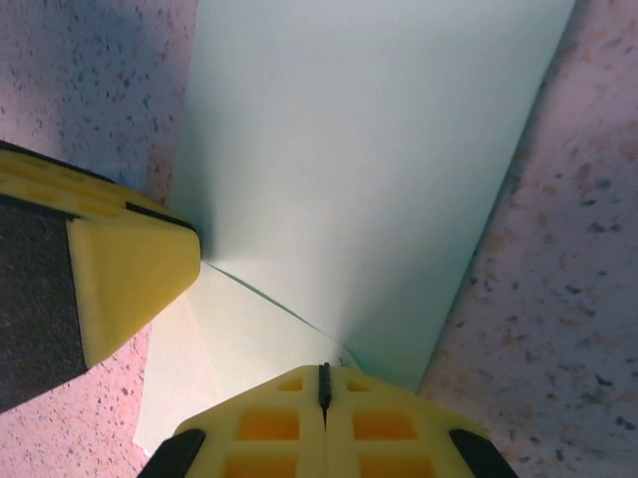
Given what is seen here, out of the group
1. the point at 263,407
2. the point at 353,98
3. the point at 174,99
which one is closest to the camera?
the point at 263,407

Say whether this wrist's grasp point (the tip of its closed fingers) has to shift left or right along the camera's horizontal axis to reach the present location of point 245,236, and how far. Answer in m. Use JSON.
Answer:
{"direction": "left", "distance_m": 0.023}

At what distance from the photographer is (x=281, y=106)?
102 millimetres

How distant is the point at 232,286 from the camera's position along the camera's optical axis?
119 millimetres

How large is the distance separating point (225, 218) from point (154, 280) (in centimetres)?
2.8

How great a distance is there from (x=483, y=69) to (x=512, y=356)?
5.9cm

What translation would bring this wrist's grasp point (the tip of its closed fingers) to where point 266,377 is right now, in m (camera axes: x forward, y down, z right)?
(0.023, 0.006, -0.017)

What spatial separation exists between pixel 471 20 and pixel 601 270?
0.054m

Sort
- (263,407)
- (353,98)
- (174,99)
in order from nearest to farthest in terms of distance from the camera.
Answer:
(263,407), (353,98), (174,99)

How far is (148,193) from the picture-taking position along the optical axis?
0.135 metres

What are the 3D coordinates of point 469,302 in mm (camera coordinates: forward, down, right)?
(84, 13, 32)

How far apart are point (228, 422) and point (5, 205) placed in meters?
0.058

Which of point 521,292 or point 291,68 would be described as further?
point 291,68

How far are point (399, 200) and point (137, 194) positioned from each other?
9.1 centimetres

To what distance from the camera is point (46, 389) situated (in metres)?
0.086

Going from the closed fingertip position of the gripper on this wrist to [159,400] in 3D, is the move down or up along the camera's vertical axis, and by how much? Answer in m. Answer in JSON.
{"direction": "down", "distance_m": 0.026}

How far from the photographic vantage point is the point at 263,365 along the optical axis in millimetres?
117

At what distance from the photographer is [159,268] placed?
100 mm

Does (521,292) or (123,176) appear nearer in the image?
(521,292)

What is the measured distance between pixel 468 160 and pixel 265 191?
2.10 inches

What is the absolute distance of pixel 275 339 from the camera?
113 mm

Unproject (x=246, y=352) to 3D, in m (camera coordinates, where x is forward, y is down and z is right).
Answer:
(0.119, 0.033, -0.023)

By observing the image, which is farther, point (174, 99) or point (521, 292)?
point (174, 99)

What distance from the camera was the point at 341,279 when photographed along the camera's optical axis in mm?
99

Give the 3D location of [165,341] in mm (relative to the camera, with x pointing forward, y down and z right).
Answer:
(141, 36, -56)

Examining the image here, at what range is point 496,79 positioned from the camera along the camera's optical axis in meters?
0.075

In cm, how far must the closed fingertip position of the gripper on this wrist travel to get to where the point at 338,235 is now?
3.7
